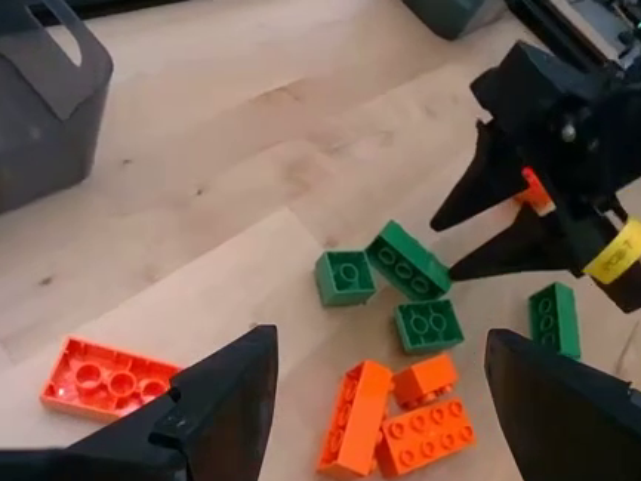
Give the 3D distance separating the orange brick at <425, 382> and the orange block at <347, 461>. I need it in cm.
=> 7.3
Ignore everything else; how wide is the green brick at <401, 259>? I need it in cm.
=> 3.5
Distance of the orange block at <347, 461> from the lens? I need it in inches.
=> 10.2
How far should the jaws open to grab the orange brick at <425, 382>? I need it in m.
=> 0.026
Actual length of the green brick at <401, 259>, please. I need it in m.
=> 0.064
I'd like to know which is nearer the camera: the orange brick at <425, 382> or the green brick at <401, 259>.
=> orange brick
